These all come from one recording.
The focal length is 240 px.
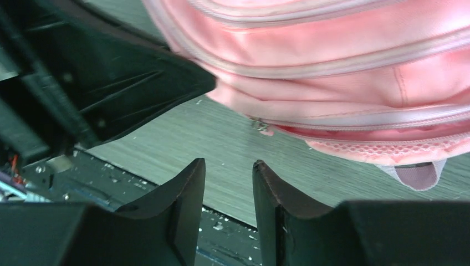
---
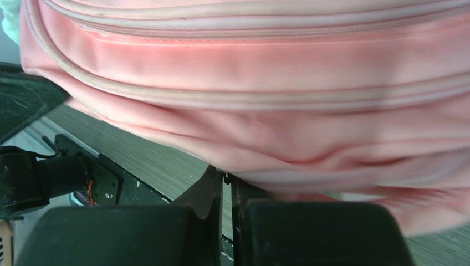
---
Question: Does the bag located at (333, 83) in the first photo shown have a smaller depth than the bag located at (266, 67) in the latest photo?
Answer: nope

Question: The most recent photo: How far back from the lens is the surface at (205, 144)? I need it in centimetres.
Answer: 11.3

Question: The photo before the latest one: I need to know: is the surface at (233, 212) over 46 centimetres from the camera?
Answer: nope

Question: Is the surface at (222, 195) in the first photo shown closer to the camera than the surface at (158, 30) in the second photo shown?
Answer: nope

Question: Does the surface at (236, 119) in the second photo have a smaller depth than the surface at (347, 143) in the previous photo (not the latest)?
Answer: yep

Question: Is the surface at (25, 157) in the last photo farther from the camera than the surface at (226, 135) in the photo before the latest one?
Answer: yep

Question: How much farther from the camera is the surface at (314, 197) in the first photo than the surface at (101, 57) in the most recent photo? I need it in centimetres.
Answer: 11.7

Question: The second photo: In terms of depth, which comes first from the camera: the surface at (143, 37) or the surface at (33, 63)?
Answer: surface at (143, 37)

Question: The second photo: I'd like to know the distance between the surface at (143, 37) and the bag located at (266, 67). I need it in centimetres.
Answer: 6.1

